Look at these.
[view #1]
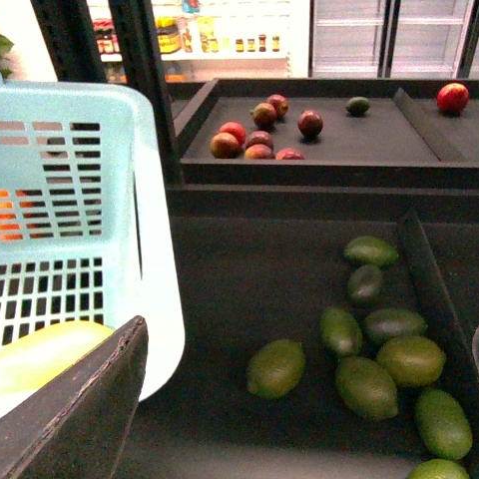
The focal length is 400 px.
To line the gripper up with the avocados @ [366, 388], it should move ten centimetres right and thirty-two centimetres down.
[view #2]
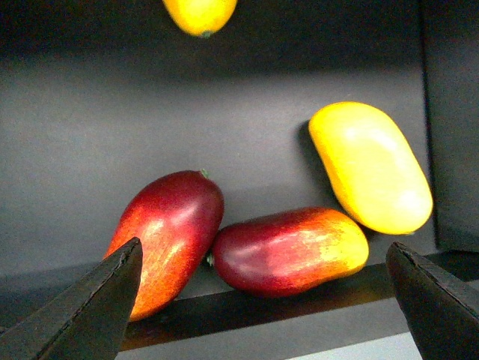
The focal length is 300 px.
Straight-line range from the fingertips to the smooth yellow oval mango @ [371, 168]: fifteen centimetres.
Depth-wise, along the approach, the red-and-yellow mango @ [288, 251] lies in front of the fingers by eight centimetres.
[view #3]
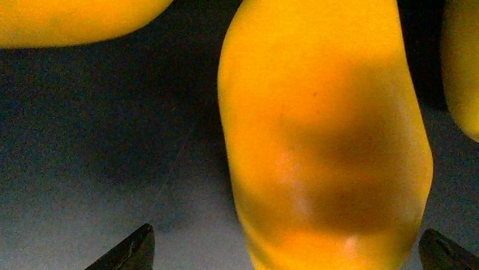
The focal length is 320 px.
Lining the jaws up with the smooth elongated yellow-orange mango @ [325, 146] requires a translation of one centimetre right and three centimetres up.
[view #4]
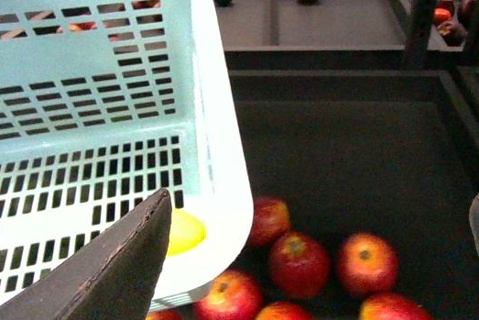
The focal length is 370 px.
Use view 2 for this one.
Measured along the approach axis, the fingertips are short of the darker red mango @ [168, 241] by seven centimetres.
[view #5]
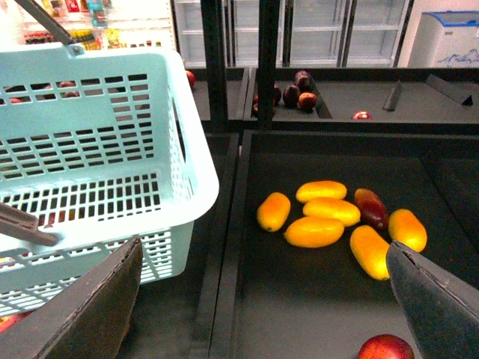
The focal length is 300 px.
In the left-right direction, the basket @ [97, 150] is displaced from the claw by twenty-three centimetres left.
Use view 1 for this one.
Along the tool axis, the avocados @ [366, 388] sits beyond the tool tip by twenty-five centimetres.
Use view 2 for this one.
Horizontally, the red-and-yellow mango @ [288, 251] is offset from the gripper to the right.
